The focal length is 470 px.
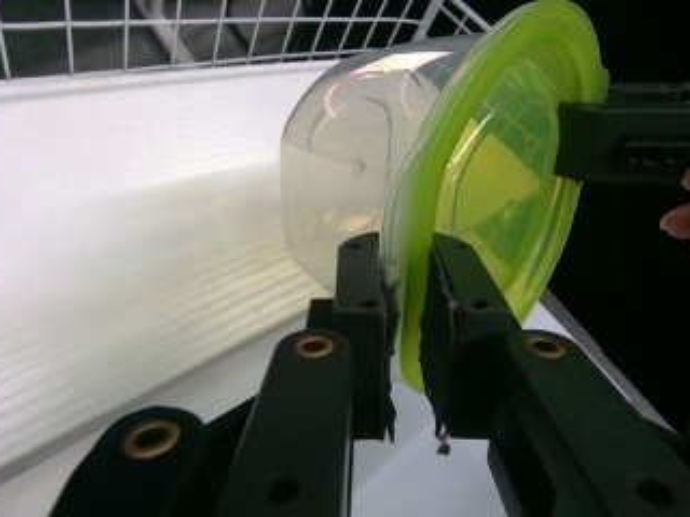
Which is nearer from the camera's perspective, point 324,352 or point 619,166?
point 324,352

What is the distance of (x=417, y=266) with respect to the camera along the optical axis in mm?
98

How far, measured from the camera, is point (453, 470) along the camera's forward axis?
0.394 meters

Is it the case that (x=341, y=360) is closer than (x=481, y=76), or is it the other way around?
(x=341, y=360)

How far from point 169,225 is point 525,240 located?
14.7 cm

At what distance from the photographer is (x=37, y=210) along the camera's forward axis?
18.3cm

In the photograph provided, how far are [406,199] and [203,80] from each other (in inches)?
7.86

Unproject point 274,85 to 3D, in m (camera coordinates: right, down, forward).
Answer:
(-0.041, -0.103, 0.278)

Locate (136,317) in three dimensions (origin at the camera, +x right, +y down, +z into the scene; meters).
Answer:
(-0.080, 0.023, 0.182)

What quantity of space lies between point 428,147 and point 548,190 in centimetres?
8.7

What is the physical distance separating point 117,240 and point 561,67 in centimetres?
17.2

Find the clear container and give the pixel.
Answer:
(359, 151)

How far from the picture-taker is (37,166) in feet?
0.624

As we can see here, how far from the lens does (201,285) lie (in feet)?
0.651

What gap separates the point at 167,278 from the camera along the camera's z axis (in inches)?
7.64

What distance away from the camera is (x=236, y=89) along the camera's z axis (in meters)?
0.262

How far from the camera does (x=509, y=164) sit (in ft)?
0.495

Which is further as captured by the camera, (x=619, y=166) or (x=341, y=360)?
(x=619, y=166)
